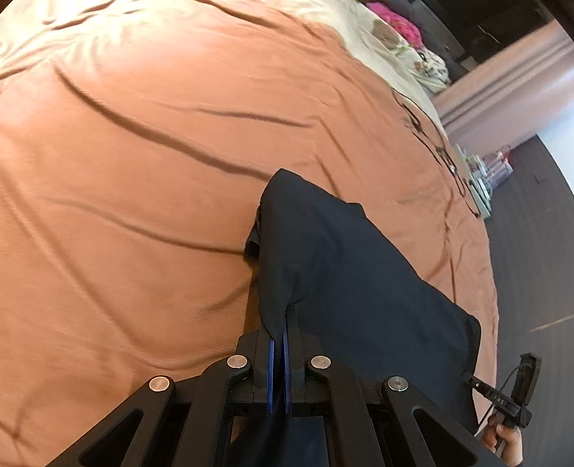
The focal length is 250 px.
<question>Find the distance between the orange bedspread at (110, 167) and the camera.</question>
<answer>about 15.4 centimetres</answer>
